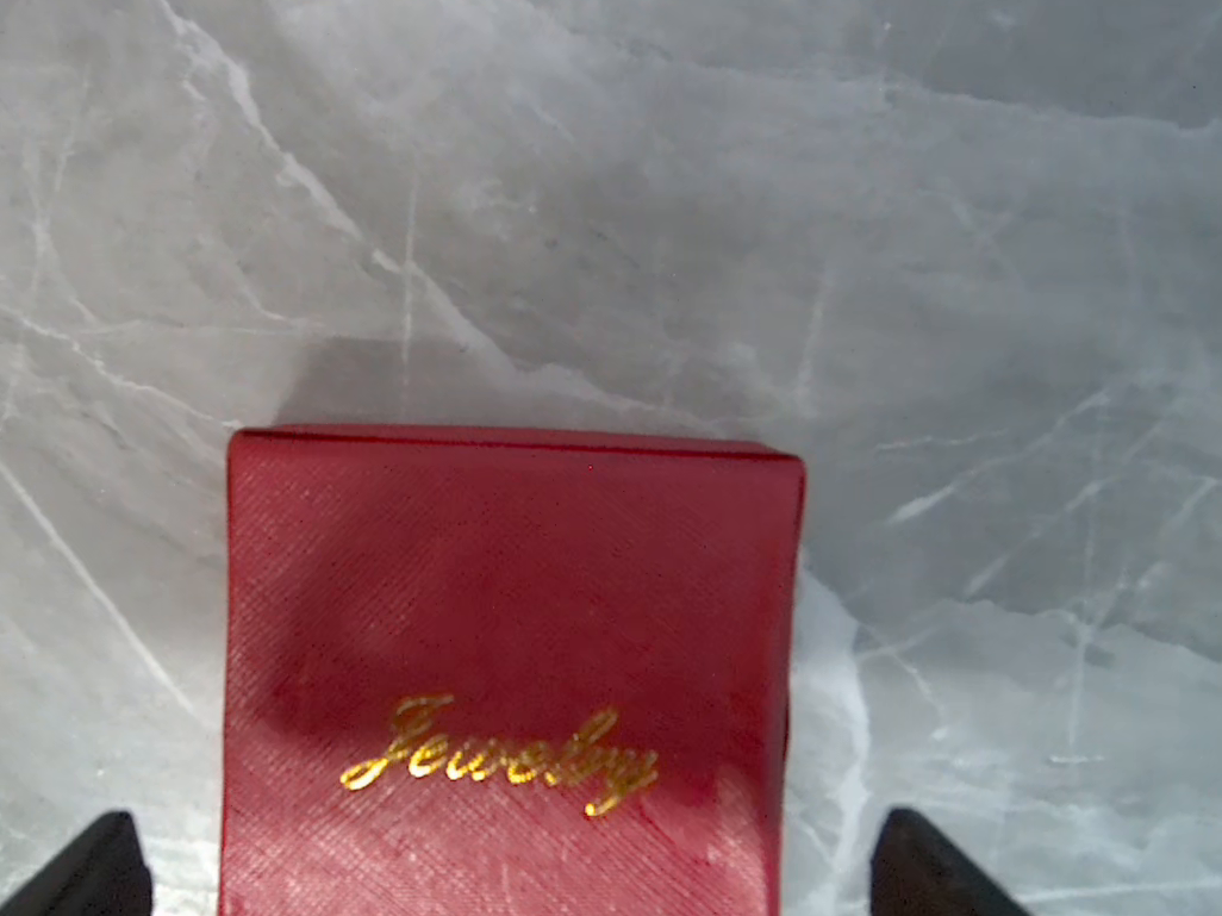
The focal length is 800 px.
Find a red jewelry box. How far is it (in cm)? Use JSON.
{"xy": [511, 606], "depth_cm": 11.7}
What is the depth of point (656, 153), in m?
0.14
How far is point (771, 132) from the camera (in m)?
0.14
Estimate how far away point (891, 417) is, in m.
0.14
